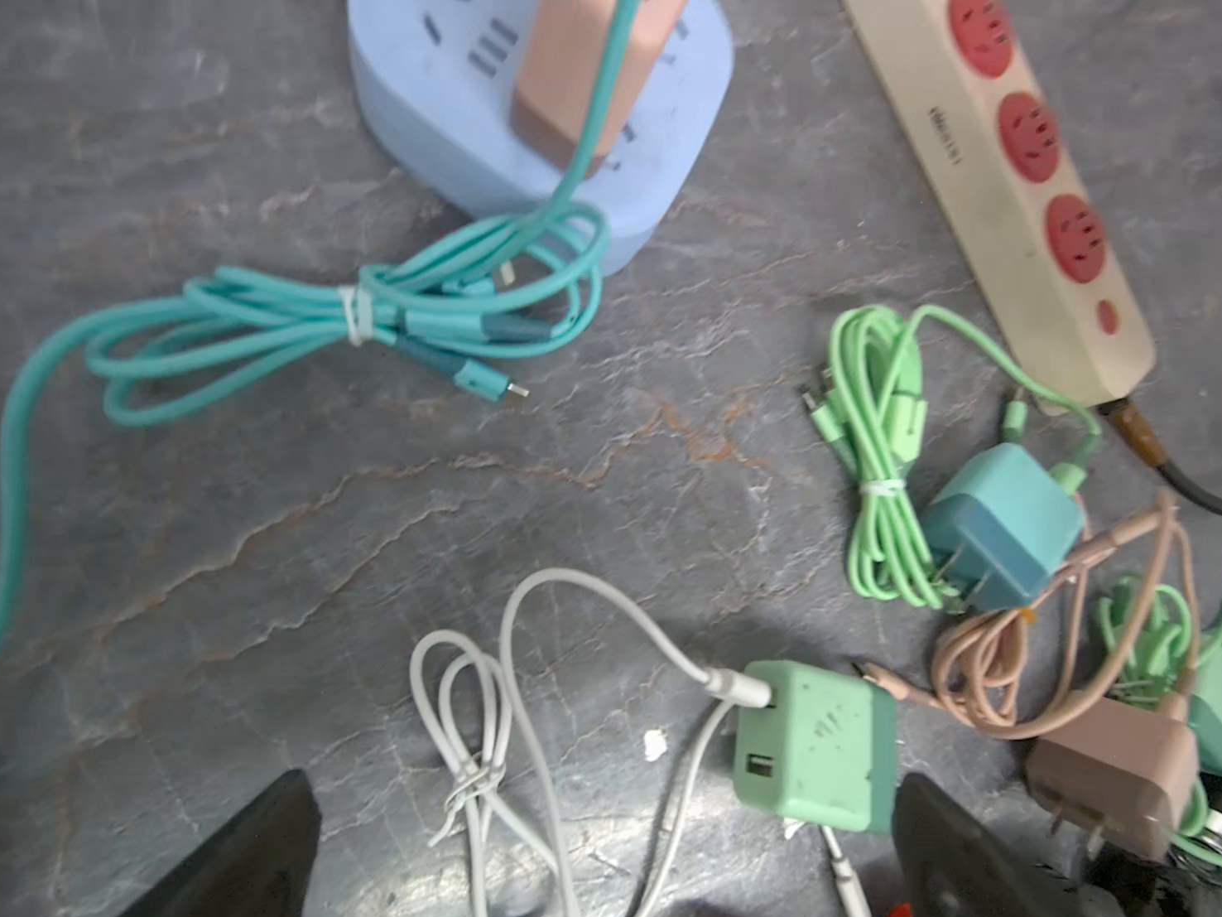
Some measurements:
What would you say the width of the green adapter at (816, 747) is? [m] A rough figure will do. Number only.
0.05
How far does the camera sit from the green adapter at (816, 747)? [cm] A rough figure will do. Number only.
16
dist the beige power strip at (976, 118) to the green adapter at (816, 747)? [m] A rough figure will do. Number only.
0.24
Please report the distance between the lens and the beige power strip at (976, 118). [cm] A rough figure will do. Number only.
22
